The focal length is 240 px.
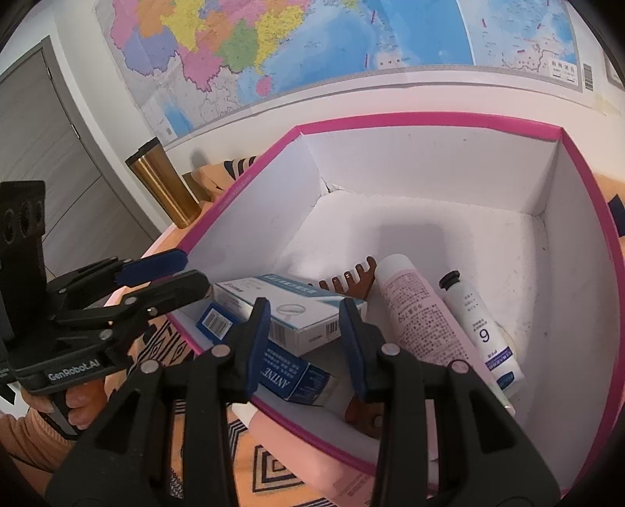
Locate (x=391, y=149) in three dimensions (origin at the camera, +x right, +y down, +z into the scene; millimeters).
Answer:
(91, -98, 220)

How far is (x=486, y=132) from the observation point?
0.471 ft

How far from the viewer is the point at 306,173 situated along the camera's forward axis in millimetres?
292

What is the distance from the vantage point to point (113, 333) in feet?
0.255

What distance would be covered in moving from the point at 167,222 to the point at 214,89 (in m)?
1.195

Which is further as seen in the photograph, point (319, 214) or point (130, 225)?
point (130, 225)

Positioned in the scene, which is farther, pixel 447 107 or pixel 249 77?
pixel 249 77

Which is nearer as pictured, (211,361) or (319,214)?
(211,361)

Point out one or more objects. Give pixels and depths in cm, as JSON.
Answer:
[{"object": "pink tube", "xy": [422, 312], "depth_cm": 13.1}, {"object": "white-and-teal carton", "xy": [289, 308], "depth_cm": 15.0}, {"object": "pink-rimmed cardboard box", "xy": [430, 129], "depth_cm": 17.8}, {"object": "brown comb", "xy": [348, 281], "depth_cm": 20.9}, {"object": "black cap", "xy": [449, 279], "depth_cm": 14.5}, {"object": "dark blue carton", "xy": [281, 371], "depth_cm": 12.5}]

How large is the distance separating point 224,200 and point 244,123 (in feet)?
0.768

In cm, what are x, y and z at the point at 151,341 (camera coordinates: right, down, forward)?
(-20.8, 13.3, 26.5)

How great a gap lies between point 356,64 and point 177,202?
1.336ft

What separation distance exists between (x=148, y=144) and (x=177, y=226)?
0.188 m

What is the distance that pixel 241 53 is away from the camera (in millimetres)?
256

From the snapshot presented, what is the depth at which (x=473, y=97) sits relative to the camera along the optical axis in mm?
160

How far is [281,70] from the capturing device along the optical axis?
256 mm

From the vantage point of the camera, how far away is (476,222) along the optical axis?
195mm

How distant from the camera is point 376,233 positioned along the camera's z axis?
0.244 m
